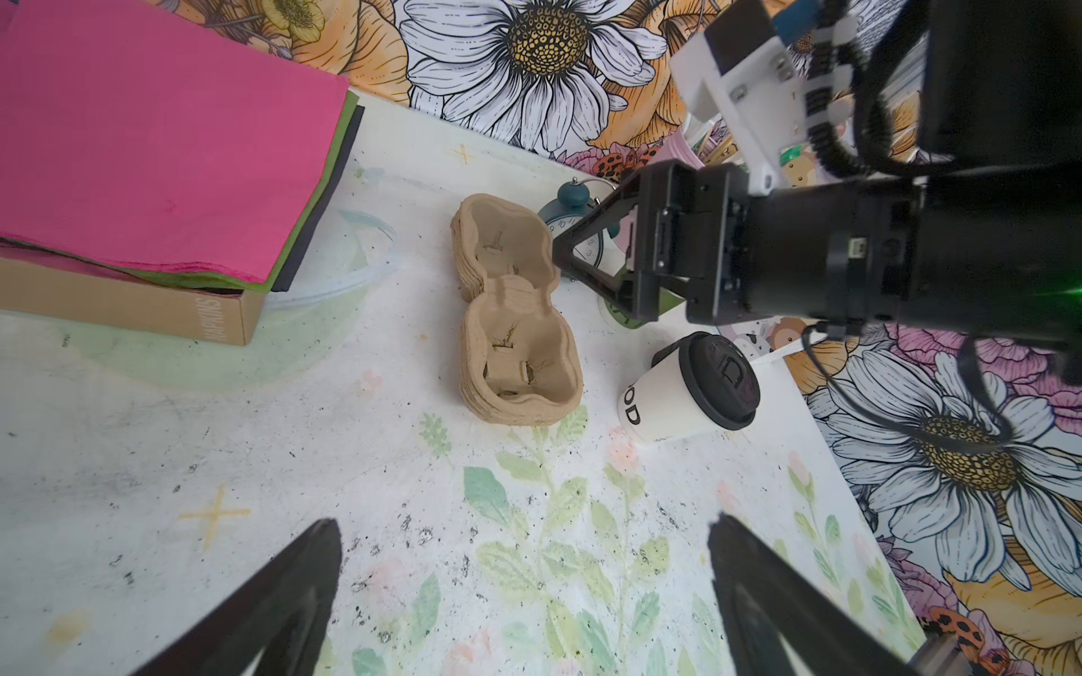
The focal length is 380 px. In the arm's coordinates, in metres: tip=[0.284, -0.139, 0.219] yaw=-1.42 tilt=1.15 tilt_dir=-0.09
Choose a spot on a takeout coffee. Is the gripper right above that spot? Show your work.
Takeout coffee: pixel (691, 386)
Where the gripper would land: (368, 588)
Gap right in the image ≈ 0.219 m
Gap up in the image ≈ 0.138 m
Image right, in the arm's axes = (cos(yaw), sin(yaw)) = (cos(-1.42), sin(-1.42)) = (0.150, -0.989)
Image up, in the arm's axes = (-sin(yaw), cos(yaw)) = (0.989, 0.150)
Move = gap right × image right + gap up × image up = 0.219 × (0.150, -0.989) + 0.138 × (0.989, 0.150) = (0.169, -0.196) m
Goal = tip + move = (0.284, -0.139) + (0.169, -0.196) = (0.453, -0.335) m
Distance to move = √(0.169² + (-0.196)²) = 0.259 m
Lined up (within 0.02 m)? 0.259 ≥ 0.02, so no
